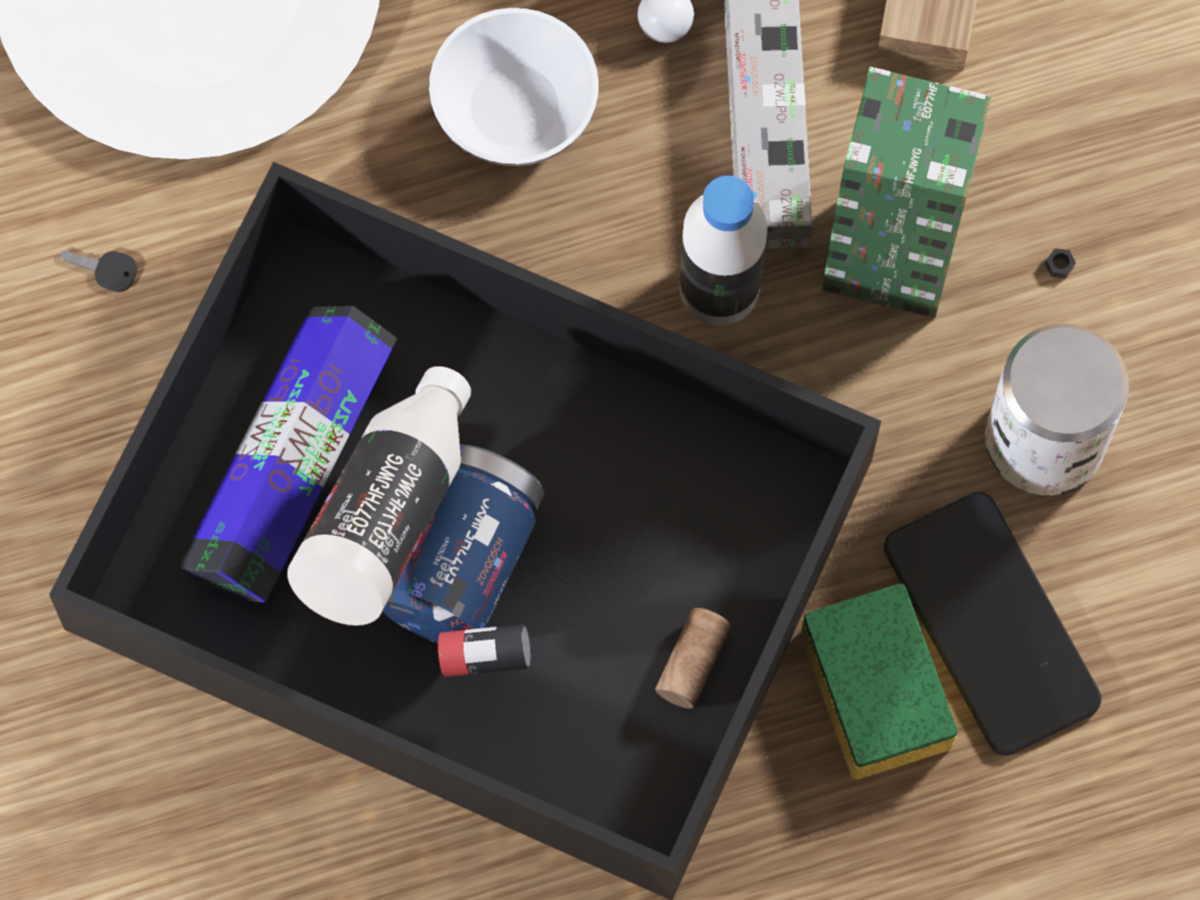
Question: Looking at this photo, what's the depth of the nut @ <1063, 255>?
Answer: 2.45 meters.

Question: Guess how far point <630, 706> is from the lens.
Answer: 2.36 meters.

Question: What depth does the camera see the key @ <107, 268> at?
Answer: 2.45 meters.

Question: Let me know the depth of the sponge @ <878, 681>.
Answer: 2.33 meters.

Question: What's the length of the vector from the phone @ <992, 623> to the key @ <107, 268>?
Answer: 0.59 meters.

